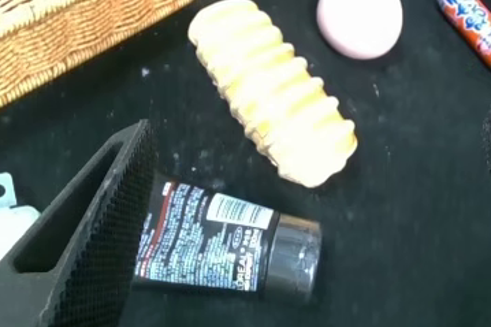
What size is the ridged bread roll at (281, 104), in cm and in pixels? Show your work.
Actual span ≈ 14.3 cm
Edge pixels: (205, 8), (334, 172)
Span in pixels = √((334 − 205)² + (172 − 8)²) = 209 px
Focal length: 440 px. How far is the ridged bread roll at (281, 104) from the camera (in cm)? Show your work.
Depth = focal length × actual span ÷ span in pixels = 440 × 14.3 ÷ 209 = 30.1 cm
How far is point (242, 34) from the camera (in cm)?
29.9
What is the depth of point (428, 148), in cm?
34.4
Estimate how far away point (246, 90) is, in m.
0.291
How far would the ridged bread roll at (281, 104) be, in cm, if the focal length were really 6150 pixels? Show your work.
Depth = focal length × actual span ÷ span in pixels = 6150 × 14.3 ÷ 209 = 420.8 cm
